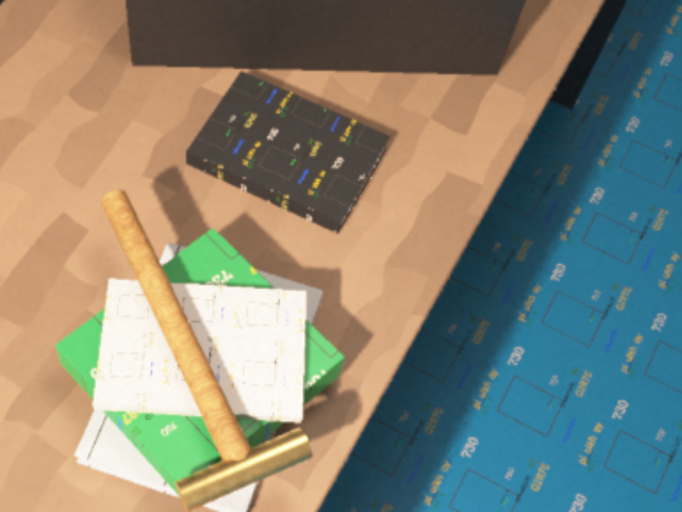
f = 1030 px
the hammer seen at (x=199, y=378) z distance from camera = 0.842m.
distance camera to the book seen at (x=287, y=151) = 1.060m.
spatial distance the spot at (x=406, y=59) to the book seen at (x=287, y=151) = 0.179m.
